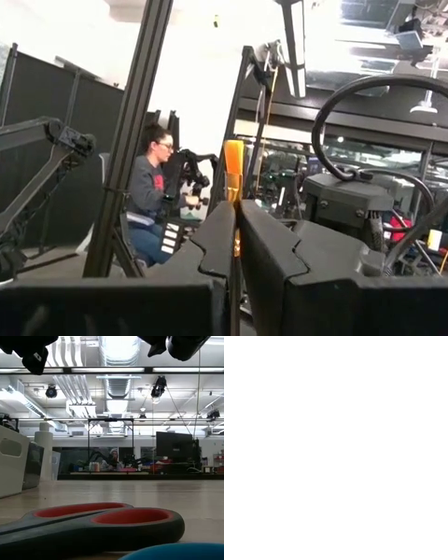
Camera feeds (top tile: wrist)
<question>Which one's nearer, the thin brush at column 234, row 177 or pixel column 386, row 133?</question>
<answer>thin brush at column 234, row 177</answer>
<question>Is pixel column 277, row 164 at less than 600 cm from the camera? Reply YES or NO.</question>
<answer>YES</answer>
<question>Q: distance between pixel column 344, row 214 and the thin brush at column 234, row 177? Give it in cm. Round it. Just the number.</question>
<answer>15</answer>
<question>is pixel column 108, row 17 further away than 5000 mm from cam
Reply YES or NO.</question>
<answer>NO</answer>
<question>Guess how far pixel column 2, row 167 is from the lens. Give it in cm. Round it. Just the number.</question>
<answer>233</answer>
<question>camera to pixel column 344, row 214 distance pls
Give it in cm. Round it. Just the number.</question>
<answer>22</answer>
